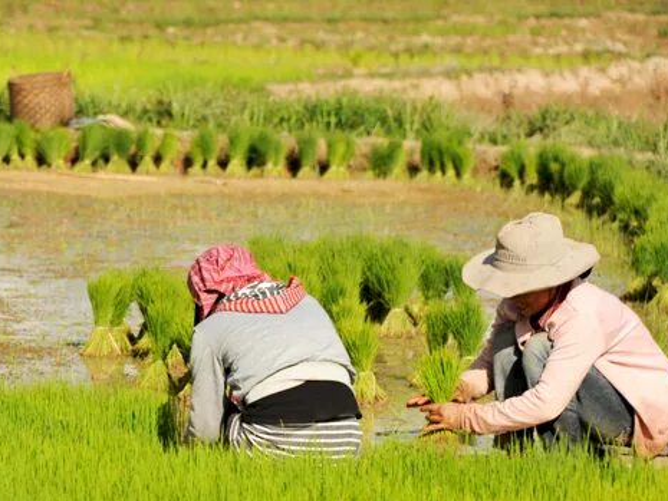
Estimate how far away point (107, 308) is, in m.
16.406
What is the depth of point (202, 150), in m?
31.984
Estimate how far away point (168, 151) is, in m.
32.281
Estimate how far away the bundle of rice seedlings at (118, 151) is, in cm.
3212.5
